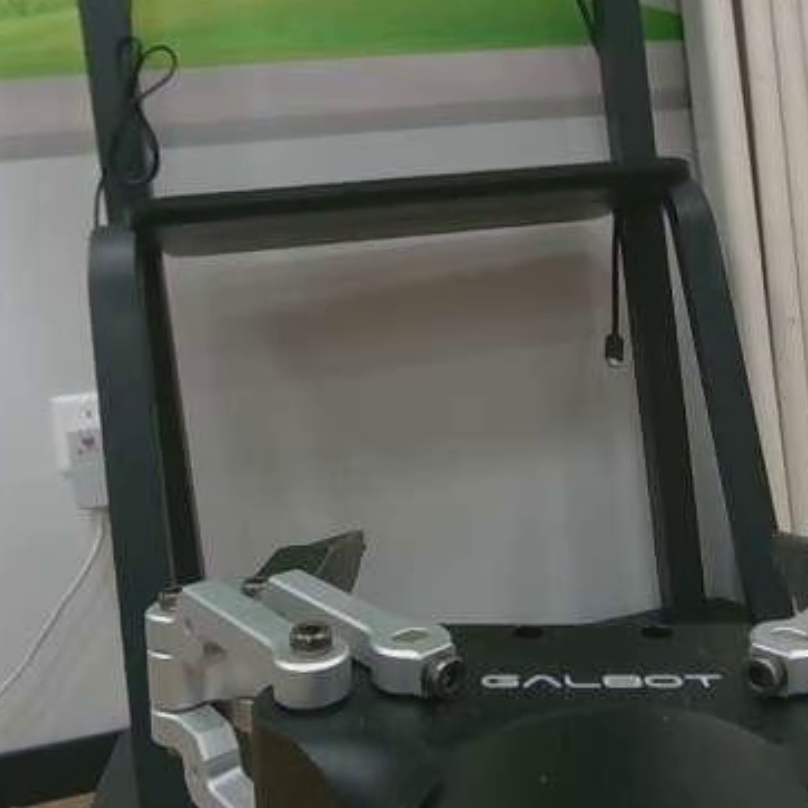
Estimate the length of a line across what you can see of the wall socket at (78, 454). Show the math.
Actual size: about 12.1 cm
Edges: (74, 394), (83, 507)
Size in pixels = sqrt((83 - 74)^2 + (507 - 394)^2) = 113 px
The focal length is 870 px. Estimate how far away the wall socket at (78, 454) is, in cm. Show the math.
Depth = focal length * actual size / size in pixels = 870 * 12.1 / 113 = 93.2 cm
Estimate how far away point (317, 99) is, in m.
0.98
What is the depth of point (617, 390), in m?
1.07
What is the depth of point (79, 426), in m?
0.92
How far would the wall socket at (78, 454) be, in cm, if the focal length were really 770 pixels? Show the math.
Depth = focal length * actual size / size in pixels = 770 * 12.1 / 113 = 82.5 cm
